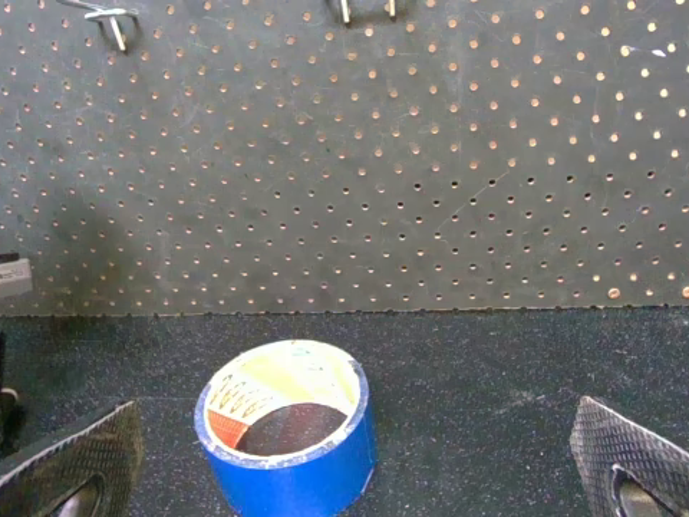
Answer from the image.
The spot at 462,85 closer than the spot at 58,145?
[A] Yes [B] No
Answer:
A
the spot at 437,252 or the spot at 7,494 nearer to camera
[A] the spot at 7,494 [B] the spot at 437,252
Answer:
A
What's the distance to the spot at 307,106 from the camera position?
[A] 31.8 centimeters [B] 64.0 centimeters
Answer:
A
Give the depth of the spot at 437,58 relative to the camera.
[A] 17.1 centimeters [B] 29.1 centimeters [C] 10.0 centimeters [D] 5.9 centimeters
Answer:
B
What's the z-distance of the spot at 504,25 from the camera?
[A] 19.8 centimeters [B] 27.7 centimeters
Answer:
B
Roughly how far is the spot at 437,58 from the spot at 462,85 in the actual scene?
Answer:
2.3 centimeters
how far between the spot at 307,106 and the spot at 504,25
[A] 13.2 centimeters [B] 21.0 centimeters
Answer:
A
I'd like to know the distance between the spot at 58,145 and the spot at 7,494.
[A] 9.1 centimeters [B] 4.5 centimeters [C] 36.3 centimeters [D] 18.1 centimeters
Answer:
C
